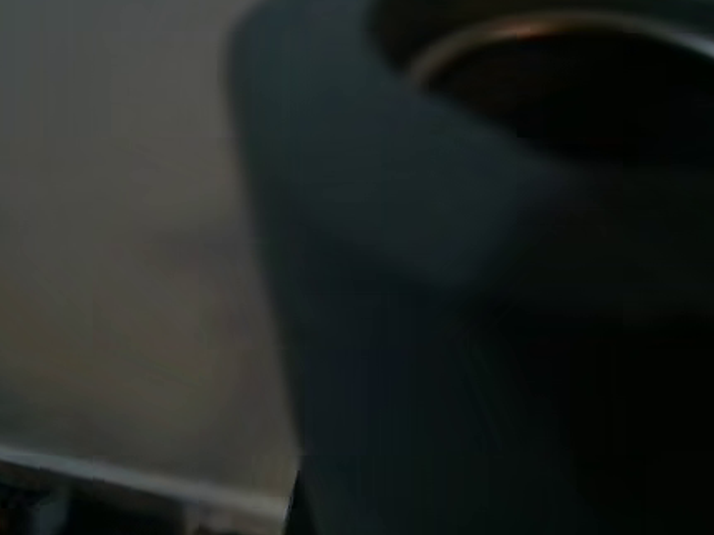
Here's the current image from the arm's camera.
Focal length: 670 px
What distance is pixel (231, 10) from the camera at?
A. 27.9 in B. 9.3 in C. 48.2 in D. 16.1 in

B. 9.3 in

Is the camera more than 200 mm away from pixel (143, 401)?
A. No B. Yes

B. Yes

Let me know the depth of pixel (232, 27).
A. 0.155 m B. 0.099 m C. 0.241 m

C. 0.241 m

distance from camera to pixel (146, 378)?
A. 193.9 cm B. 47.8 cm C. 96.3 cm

B. 47.8 cm

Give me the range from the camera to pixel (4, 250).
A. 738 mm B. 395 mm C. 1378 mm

B. 395 mm

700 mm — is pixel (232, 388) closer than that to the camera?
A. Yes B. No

A. Yes

